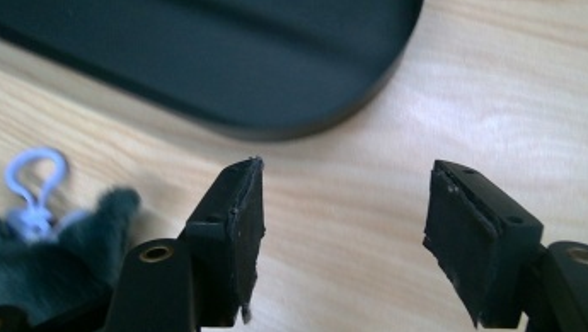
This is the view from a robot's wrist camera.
The pale loop clip at pixel 36,186 — depth? (in inches) Round it. Answer in JSON.
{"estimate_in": 8}

I want to know how far point 472,70 is from the camera. (in inches) Round it. Answer in JSON.
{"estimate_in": 7}

Which one is more in the foreground, point 578,113 or point 36,171? Answer in JSON.
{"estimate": "point 578,113"}

Give me the range from the camera to point 394,41. (in inches) Round it. Answer in JSON.
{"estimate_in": 8}

What's the z-distance of point 205,186 from the camera? (in inches) Round it. Answer in JSON.
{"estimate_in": 8}

